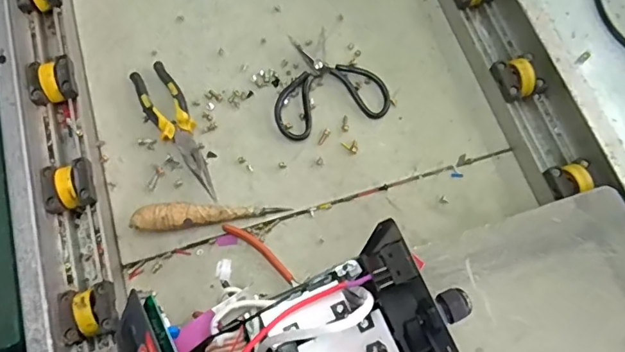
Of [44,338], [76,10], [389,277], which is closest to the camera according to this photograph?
[389,277]

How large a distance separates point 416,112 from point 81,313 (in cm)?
45.7

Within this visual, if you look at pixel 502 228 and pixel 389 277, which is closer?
pixel 389 277

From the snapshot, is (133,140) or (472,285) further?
(133,140)

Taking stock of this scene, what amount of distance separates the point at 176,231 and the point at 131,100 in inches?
7.45

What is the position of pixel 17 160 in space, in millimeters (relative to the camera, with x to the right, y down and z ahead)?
(-320, -16, 532)

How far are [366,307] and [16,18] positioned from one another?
0.574m

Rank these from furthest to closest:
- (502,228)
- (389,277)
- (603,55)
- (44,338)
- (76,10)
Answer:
(76,10) > (603,55) > (502,228) > (44,338) > (389,277)

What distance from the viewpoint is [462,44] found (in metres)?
0.660

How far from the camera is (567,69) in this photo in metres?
0.578

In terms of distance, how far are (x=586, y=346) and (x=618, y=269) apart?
8.7 cm

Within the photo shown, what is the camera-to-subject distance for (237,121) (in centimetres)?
63.9

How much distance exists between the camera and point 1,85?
551 mm

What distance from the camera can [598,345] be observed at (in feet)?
1.586

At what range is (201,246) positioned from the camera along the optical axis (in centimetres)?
58.5

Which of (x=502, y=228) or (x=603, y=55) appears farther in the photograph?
(x=603, y=55)

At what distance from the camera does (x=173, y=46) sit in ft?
2.211

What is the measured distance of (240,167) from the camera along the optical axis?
2.015 ft

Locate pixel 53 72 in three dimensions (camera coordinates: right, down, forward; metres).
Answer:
(-0.313, -0.125, 0.594)

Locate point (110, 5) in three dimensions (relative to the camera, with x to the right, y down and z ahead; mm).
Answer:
(-285, -241, 695)

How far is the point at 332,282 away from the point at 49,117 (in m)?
0.438

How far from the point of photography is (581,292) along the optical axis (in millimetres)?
501

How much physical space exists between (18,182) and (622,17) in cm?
73.2
